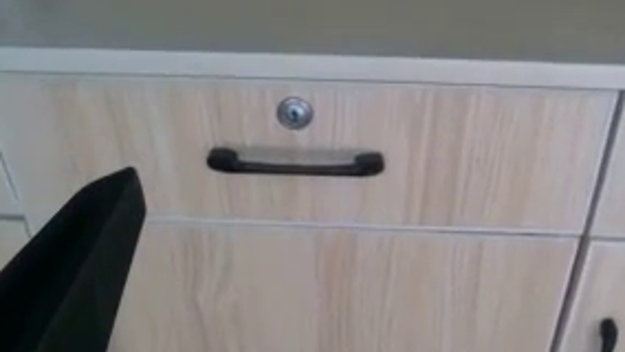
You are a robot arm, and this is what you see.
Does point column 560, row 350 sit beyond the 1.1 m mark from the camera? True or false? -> False
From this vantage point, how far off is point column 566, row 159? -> 47 cm from the camera.
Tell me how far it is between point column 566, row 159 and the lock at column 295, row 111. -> Best guess: 18 cm.
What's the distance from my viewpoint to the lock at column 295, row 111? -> 47 cm or so.
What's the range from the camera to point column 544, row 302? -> I'd estimate 56 cm.
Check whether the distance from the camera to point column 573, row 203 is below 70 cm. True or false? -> True
